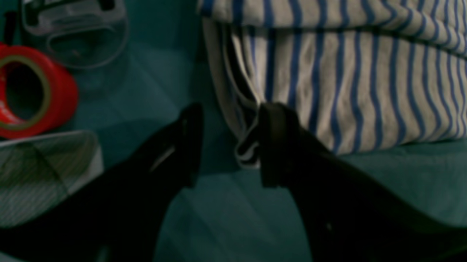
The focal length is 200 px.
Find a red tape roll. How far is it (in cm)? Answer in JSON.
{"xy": [57, 109], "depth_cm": 10.6}
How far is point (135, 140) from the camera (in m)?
0.129
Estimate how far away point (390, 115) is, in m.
0.162
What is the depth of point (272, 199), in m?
0.156
